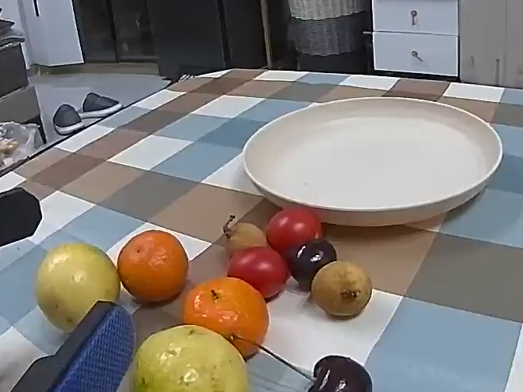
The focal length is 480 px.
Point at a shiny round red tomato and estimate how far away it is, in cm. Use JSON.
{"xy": [258, 267], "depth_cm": 24.5}
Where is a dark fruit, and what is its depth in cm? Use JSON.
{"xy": [318, 253], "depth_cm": 25.6}
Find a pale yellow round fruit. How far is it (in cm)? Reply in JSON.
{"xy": [189, 376], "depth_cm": 15.6}
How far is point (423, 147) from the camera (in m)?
0.400
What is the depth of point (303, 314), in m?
0.244
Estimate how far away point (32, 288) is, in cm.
27.0
